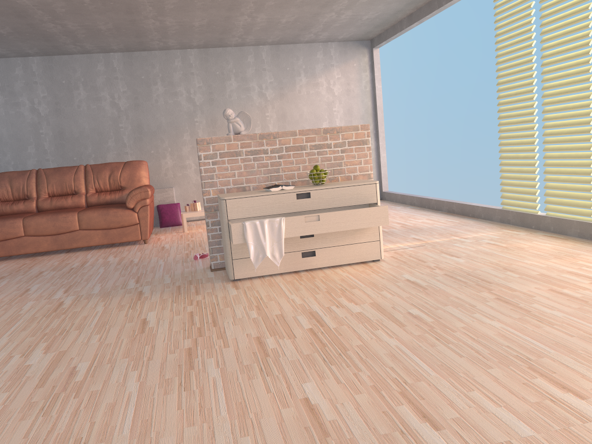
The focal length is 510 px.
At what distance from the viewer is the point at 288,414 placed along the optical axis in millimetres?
1750

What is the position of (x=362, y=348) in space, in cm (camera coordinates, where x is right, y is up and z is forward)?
(29, -56, 226)

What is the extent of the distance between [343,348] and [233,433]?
752 millimetres

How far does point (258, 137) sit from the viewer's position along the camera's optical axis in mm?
4052

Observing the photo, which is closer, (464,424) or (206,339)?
(464,424)

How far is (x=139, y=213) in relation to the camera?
577 cm

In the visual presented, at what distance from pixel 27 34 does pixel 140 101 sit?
174 cm

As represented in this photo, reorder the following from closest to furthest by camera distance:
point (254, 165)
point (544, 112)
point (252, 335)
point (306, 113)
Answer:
point (252, 335)
point (254, 165)
point (544, 112)
point (306, 113)

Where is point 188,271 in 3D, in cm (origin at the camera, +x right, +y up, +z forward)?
(-87, -40, 418)

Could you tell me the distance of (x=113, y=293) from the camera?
3.67 m

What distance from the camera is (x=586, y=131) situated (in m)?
3.93

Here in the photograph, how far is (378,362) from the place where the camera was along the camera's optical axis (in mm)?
2101

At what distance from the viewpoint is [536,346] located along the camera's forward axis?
2118 millimetres

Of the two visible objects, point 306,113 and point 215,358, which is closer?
point 215,358

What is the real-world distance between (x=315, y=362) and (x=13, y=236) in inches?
181

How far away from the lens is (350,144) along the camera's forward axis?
4.22m

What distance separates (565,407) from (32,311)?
314 cm

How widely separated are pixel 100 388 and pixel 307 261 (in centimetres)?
193

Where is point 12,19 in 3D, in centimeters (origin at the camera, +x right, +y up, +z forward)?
(-289, 206, 522)

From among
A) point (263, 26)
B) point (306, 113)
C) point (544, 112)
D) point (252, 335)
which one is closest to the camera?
point (252, 335)

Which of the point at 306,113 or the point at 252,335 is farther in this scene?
the point at 306,113

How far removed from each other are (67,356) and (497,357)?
1966 mm

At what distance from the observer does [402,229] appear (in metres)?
5.23
